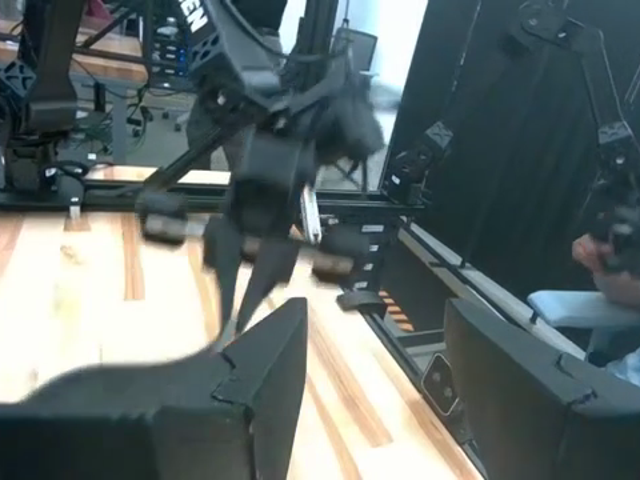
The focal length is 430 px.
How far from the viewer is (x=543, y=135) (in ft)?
6.857

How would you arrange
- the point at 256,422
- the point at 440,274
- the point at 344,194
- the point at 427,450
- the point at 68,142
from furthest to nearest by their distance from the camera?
the point at 440,274
the point at 344,194
the point at 68,142
the point at 427,450
the point at 256,422

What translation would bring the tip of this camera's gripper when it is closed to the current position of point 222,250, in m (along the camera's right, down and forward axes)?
(-0.088, -0.013, 0.218)

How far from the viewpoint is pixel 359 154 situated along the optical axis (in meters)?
0.340

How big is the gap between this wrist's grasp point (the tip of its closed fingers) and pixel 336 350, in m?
0.353

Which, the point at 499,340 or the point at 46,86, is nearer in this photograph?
the point at 499,340

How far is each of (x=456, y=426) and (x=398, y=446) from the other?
0.060 meters

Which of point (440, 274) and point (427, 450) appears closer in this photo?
point (427, 450)

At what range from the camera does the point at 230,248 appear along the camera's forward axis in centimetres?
32.8

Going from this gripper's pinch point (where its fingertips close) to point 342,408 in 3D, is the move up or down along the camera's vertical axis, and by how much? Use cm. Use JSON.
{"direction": "down", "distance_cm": 12.9}

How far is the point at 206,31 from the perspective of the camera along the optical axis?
0.366m

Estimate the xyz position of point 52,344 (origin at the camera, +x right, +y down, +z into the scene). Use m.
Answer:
(-0.235, 0.092, 0.386)

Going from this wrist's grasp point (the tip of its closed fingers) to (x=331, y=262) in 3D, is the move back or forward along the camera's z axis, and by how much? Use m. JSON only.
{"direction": "forward", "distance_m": 0.254}

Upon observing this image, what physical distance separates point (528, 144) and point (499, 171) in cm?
23.3

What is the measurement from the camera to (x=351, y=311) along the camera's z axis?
0.517 m

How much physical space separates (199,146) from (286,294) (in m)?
0.253

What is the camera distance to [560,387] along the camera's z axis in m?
0.062

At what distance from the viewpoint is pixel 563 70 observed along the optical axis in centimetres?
195.3

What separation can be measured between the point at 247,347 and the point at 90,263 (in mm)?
496

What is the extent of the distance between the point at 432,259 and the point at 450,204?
37.9 cm

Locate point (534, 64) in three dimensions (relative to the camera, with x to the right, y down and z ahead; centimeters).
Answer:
(106.5, -87.3, 209.5)

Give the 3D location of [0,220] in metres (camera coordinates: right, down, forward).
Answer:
(-0.396, -0.024, 0.550)

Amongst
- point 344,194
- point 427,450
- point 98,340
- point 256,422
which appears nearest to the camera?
point 256,422

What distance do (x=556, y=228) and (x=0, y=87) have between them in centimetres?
219.9

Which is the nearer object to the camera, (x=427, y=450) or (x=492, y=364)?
(x=492, y=364)

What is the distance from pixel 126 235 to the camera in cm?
57.5

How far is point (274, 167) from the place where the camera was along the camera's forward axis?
315 millimetres
